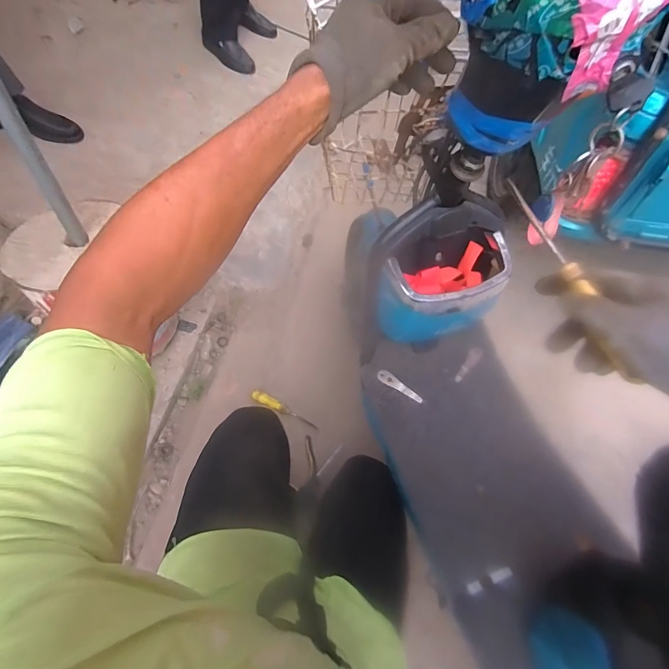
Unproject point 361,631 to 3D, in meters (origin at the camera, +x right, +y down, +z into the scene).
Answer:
(0.038, 0.424, 0.534)

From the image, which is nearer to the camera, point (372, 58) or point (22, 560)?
point (22, 560)

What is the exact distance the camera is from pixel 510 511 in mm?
599

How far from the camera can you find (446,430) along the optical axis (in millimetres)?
683

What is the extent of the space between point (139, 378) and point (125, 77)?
5.783 ft

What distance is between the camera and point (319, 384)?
106.7 centimetres

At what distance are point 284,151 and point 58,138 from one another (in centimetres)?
145.5

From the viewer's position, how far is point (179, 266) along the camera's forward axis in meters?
0.301

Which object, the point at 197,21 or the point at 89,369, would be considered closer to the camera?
the point at 89,369

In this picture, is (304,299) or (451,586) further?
(304,299)

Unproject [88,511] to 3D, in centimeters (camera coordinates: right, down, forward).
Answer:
(-13.3, 9.6, 20.2)

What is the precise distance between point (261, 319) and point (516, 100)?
942mm

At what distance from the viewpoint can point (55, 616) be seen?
0.520 feet

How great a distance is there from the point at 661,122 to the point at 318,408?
93.2cm

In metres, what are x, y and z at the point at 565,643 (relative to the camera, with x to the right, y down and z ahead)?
(0.267, 0.358, 0.434)

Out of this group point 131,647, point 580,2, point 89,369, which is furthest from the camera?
point 580,2

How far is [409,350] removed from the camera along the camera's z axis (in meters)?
0.761

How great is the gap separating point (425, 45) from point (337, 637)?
0.687 m

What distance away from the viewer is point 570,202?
34.66 inches

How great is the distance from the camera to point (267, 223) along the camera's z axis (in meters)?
1.408

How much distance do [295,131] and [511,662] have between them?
712 mm

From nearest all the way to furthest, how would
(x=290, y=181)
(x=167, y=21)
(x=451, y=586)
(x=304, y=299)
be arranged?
1. (x=451, y=586)
2. (x=304, y=299)
3. (x=290, y=181)
4. (x=167, y=21)

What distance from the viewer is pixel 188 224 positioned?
28.9 centimetres
